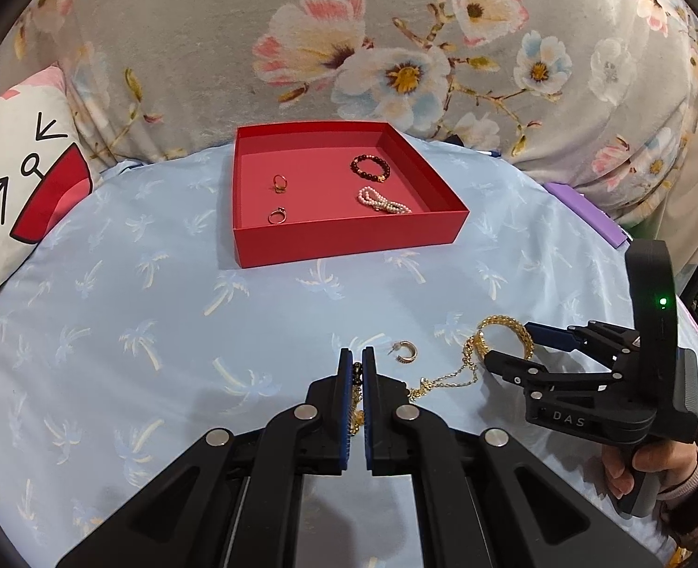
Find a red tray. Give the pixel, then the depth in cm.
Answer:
(347,241), 26.7 cm

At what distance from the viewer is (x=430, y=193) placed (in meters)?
0.345

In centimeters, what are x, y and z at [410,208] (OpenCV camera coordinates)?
(7.8, -9.6, 35.1)

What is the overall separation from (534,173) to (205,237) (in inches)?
27.61

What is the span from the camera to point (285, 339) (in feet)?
0.677

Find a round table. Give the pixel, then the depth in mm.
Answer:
(169, 329), 196 mm

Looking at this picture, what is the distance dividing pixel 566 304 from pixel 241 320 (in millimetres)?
344

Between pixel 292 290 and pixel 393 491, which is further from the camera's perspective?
pixel 292 290

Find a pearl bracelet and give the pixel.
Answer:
(382,201)

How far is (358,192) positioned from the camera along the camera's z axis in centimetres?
35.6

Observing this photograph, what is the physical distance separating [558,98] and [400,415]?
0.742 meters

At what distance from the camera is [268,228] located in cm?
22.8

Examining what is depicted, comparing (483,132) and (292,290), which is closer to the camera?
(292,290)

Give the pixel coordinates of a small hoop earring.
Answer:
(405,351)

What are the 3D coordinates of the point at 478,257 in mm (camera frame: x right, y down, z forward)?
(150, -31, 310)

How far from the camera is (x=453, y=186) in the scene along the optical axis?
1.354 feet

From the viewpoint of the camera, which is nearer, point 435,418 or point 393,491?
point 435,418

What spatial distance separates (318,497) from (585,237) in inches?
23.36

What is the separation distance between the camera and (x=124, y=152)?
0.379m

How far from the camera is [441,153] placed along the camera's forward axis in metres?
0.475

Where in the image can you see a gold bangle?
(504, 335)

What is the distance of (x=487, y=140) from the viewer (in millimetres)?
536

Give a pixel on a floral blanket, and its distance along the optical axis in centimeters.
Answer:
(403,62), 38.0 centimeters
